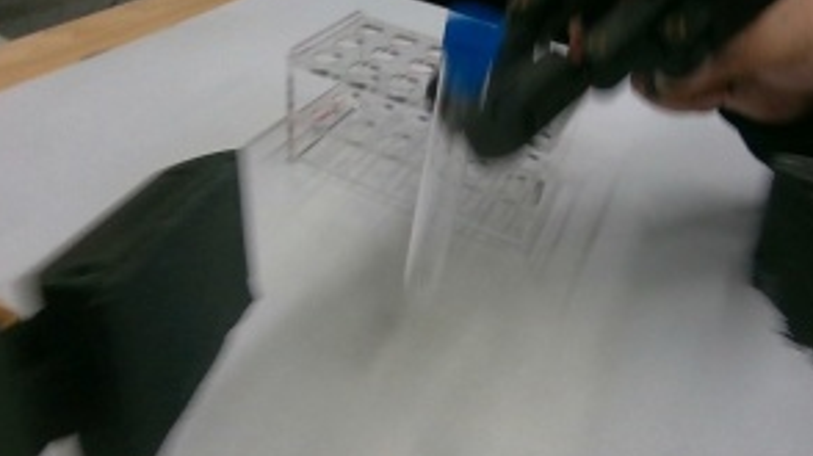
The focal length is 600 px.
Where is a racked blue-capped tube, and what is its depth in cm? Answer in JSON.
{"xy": [471, 40], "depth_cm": 16.2}
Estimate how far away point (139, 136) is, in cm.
36.6
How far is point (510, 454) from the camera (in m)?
0.233
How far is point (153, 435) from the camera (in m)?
0.071
